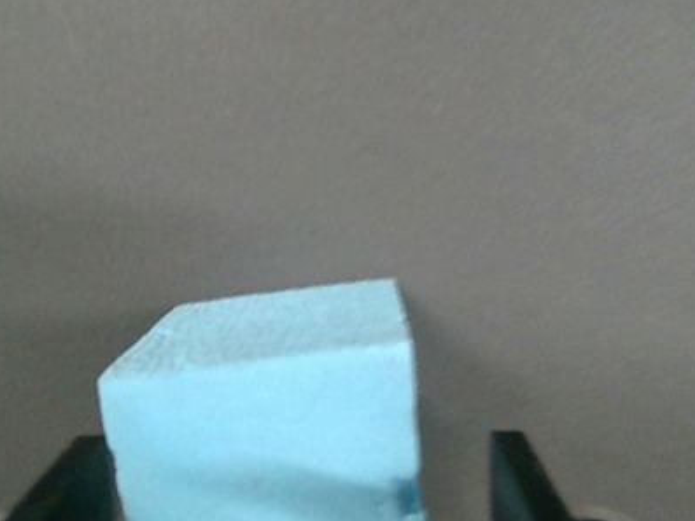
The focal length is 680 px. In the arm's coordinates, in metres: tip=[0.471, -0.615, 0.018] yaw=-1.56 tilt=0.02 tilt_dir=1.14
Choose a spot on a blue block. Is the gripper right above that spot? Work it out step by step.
Blue block: at (272, 462)
Going straight down, the gripper lands at: (304, 480)
Gap right in the picture: about -0.003 m
Gap up in the picture: about 0.020 m
Picture right, in the arm's axes = (cos(yaw), sin(yaw)) = (cos(-1.56), sin(-1.56)) = (0.011, -1.000)
Picture up, in the arm's axes = (-sin(yaw), cos(yaw)) = (1.000, 0.011)
Move = gap right * picture right + gap up * picture up = -0.003 * (0.011, -1.000) + 0.020 * (1.000, 0.011) = (0.020, 0.003) m
Target = tip + move = (0.471, -0.615) + (0.020, 0.003) = (0.491, -0.612) m
Distance to move = sqrt(0.020^2 + 0.003^2) = 0.02022 m
Lined up (within 0.02 m)? 0.02022 >= 0.02, so no
